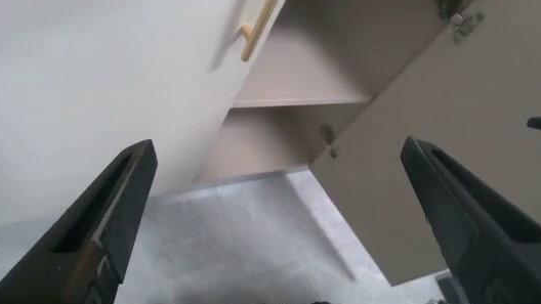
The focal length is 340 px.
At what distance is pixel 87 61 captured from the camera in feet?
1.13

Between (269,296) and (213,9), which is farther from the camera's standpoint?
(269,296)

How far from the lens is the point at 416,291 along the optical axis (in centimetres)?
111.6

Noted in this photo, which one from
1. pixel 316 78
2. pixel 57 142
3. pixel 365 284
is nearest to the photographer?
pixel 57 142

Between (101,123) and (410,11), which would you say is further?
(410,11)

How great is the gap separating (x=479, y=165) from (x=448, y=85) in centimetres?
15.7

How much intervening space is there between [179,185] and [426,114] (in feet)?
1.72

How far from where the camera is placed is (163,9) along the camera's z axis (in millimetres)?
333

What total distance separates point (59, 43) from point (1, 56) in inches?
2.04

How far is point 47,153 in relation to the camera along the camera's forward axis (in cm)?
43.3

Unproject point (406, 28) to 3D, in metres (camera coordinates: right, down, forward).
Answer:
(0.268, -0.245, 0.678)

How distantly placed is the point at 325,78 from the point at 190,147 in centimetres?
34.0

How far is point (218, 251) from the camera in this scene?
33.43 inches

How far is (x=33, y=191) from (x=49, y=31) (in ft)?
1.01

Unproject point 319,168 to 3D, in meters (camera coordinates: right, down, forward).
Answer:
(0.135, 0.047, 0.943)

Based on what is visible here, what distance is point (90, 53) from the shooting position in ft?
1.11

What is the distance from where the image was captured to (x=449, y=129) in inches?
25.38

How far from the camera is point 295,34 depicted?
2.545ft

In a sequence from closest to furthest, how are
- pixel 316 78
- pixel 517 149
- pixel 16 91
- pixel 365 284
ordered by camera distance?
pixel 16 91 → pixel 517 149 → pixel 316 78 → pixel 365 284

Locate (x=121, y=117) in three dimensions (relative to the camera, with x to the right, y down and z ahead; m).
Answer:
(-0.200, -0.047, 0.440)

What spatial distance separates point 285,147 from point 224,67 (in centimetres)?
53.1

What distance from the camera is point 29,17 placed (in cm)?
28.0
